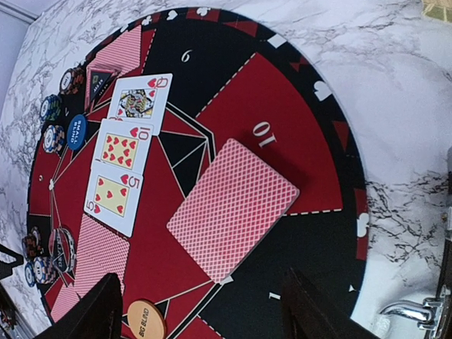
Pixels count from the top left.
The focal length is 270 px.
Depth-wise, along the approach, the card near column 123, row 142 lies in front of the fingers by 18.8 centimeters.
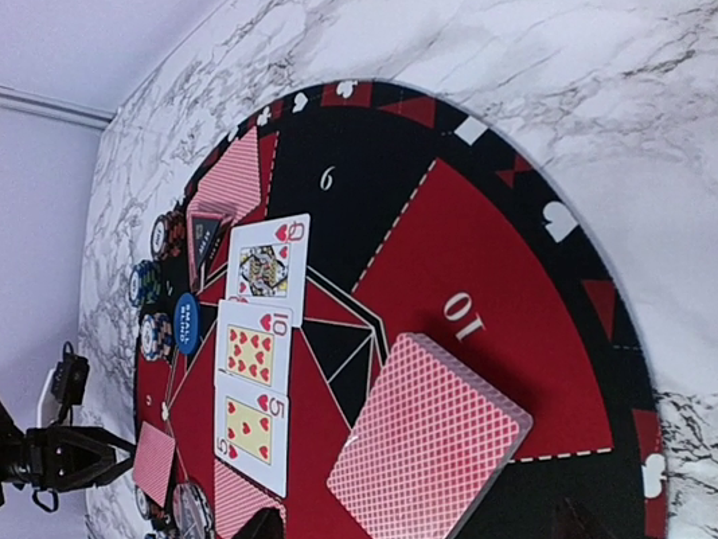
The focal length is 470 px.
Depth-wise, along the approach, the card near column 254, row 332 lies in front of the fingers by 17.7 centimeters.
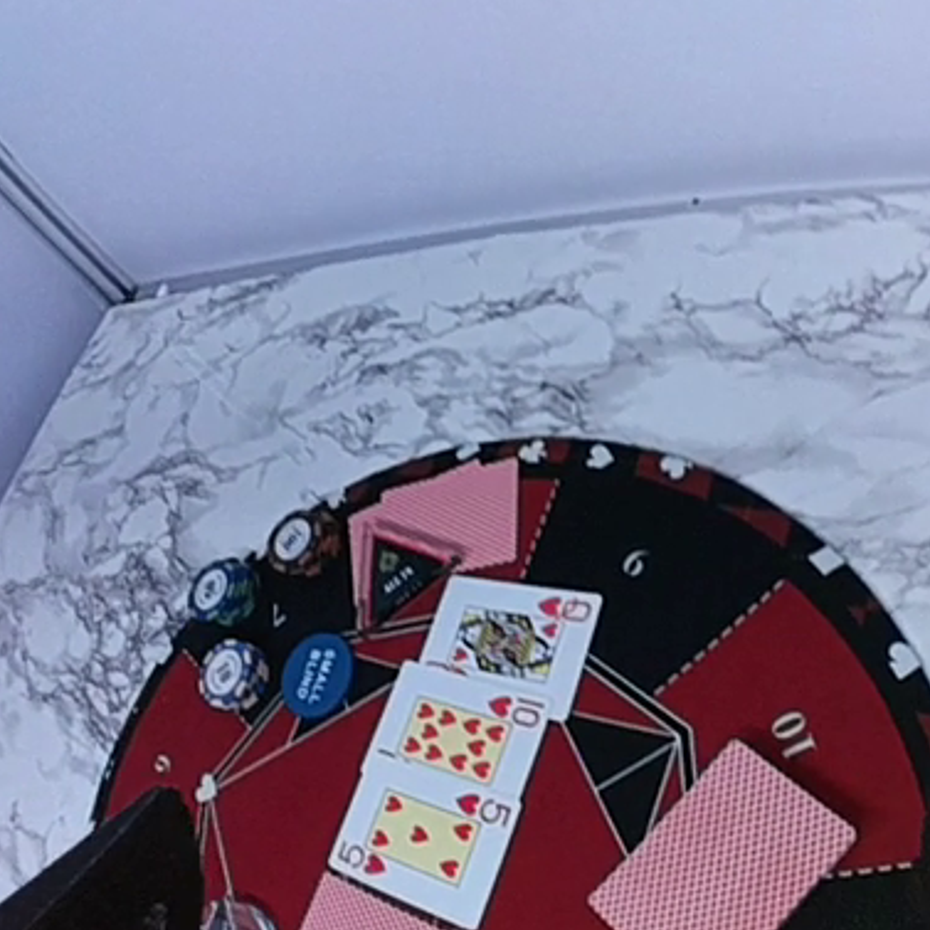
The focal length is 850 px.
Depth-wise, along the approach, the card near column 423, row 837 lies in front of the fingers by 17.1 centimeters.
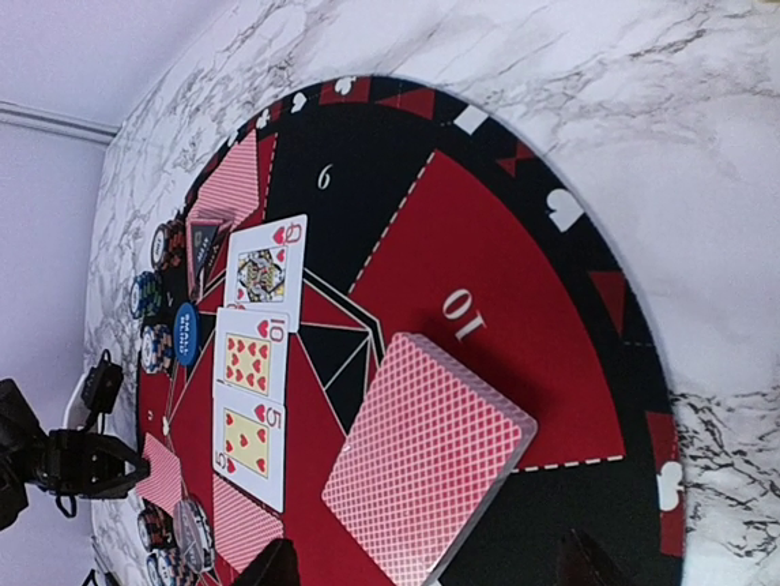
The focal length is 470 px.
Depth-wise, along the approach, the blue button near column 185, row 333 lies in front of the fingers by 23.0 centimeters.
